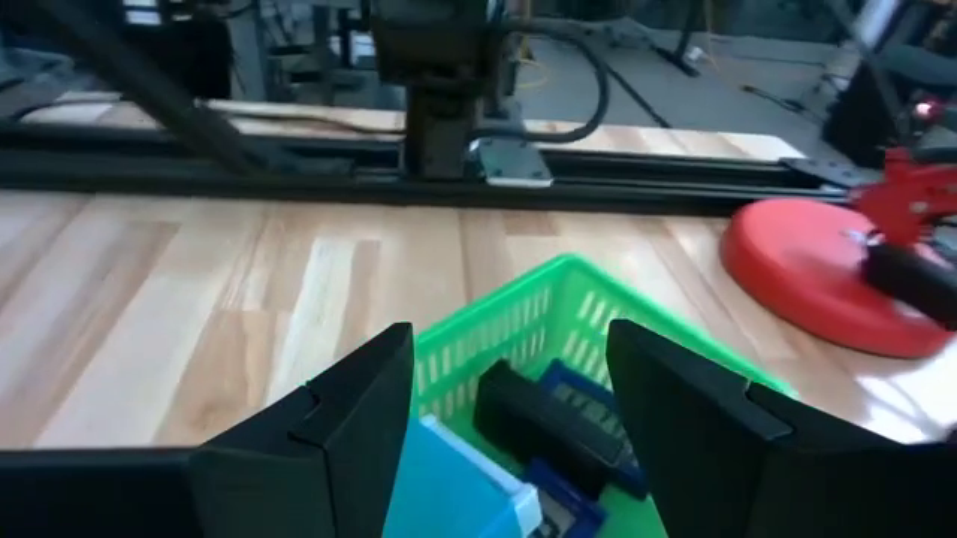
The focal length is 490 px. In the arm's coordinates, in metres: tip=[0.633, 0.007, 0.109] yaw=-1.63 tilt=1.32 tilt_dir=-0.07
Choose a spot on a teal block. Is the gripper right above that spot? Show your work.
Teal block: pixel (456, 478)
Where the gripper would land: (499, 519)
Gap right in the image ≈ -0.014 m
Gap up in the image ≈ 0.013 m
Image right, in the arm's axes = (cos(yaw), sin(yaw)) = (cos(-1.63), sin(-1.63)) = (-0.059, -0.998)
Image up, in the arm's axes = (-sin(yaw), cos(yaw)) = (0.998, -0.059)
Move = gap right · image right + gap up · image up = -0.014 · (-0.059, -0.998) + 0.013 · (0.998, -0.059) = (0.014, 0.013) m
Target = tip + move = (0.633, 0.007) + (0.014, 0.013) = (0.647, 0.020) m
Distance to move = √(0.014² + 0.013²) = 0.019 m
Lined up (within 0.02 m)? 0.019 < 0.02, so yes
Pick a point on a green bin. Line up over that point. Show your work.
Green bin: pixel (557, 289)
Where the gripper would land: (499, 519)
Gap right in the image ≈ 0.031 m
Gap up in the image ≈ 0.111 m
Image right, in the arm's axes = (cos(yaw), sin(yaw)) = (cos(-1.63), sin(-1.63)) = (-0.059, -0.998)
Image up, in the arm's axes = (-sin(yaw), cos(yaw)) = (0.998, -0.059)
Move = gap right · image right + gap up · image up = 0.031 · (-0.059, -0.998) + 0.111 · (0.998, -0.059) = (0.109, -0.037) m
Target = tip + move = (0.633, 0.007) + (0.109, -0.037) = (0.742, -0.030) m
Distance to move = √(0.109² + (-0.037)²) = 0.115 m
Lined up to begin with (within 0.02 m)? 0.115 ≥ 0.02, so no
